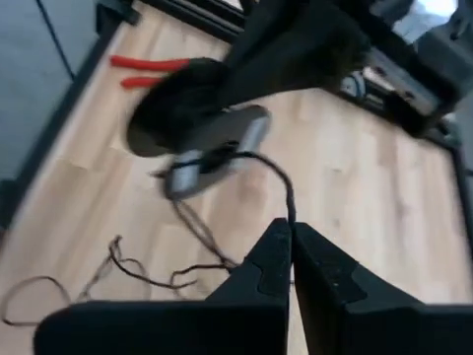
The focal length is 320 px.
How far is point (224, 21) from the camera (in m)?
0.557
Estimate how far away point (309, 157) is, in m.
0.537
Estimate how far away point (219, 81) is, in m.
0.166
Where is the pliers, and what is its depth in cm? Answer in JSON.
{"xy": [120, 62], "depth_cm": 43.9}
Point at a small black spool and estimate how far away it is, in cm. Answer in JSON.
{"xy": [182, 124], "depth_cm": 15.4}
